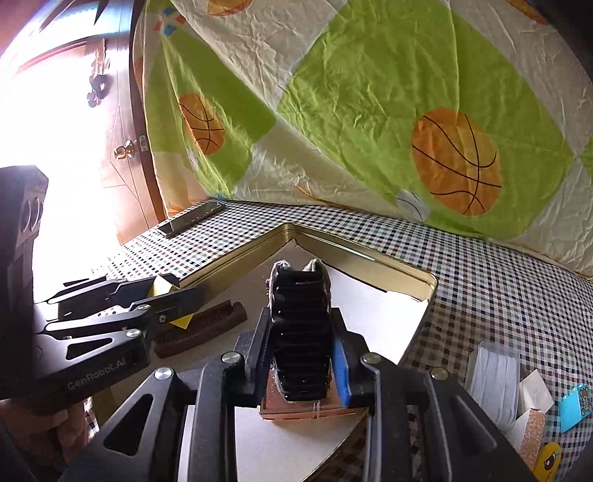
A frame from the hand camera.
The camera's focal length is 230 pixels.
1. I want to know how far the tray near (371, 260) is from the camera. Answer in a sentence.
I'd estimate 0.235 meters.
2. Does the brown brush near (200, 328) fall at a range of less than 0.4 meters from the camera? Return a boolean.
true
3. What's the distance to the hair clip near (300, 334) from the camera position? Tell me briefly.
Roughly 0.098 meters.
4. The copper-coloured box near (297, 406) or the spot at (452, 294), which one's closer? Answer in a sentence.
The copper-coloured box near (297, 406) is nearer.
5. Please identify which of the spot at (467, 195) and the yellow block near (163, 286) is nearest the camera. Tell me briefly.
Looks like the yellow block near (163, 286).
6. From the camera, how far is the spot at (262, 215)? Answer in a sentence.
The depth is 0.452 meters.
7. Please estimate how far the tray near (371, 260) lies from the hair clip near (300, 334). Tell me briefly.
About 0.160 meters apart.
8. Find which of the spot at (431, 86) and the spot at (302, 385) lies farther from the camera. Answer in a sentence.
The spot at (431, 86), it's more distant.
